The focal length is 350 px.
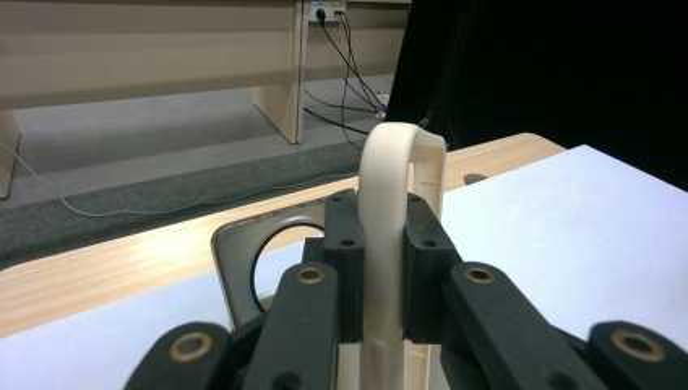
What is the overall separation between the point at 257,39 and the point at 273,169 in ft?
1.81

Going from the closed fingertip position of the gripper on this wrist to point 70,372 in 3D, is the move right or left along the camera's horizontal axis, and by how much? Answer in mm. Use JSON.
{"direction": "left", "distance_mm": 188}

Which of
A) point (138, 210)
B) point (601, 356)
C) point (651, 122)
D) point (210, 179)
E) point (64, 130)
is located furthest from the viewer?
point (64, 130)

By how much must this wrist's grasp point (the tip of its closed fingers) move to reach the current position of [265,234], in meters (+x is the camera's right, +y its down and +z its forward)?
(-0.047, 0.011, 0.054)

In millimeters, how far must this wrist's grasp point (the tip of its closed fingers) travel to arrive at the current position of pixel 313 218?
71

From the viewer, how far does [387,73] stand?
1.83 meters

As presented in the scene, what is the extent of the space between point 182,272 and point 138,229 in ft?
3.56

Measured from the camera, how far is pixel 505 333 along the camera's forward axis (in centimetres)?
5.5

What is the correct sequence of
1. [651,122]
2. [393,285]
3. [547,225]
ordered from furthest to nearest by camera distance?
1. [651,122]
2. [547,225]
3. [393,285]

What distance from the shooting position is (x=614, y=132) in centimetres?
98.1

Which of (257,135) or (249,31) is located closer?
(249,31)

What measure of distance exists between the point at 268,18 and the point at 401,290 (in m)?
1.54

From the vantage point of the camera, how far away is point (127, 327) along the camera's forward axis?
25.8cm

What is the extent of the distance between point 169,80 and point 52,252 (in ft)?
2.39

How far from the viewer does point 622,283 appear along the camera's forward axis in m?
0.35

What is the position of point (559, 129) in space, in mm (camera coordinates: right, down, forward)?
(688, -212, 1119)

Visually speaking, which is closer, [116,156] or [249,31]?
[249,31]

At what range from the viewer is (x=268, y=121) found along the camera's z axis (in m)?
2.00

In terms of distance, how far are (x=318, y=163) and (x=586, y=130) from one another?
1.07 metres

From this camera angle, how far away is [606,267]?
36.2 cm

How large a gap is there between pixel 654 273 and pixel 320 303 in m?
0.45

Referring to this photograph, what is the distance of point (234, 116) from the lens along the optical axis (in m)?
2.02

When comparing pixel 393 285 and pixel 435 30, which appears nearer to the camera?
pixel 393 285

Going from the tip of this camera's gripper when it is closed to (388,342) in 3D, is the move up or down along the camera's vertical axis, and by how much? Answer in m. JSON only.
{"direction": "down", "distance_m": 0.030}

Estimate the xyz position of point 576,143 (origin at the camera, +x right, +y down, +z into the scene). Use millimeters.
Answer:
(719, -159, 1078)

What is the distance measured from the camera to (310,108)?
2.16 m

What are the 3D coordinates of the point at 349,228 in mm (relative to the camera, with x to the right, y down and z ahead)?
(1, 8, 88)
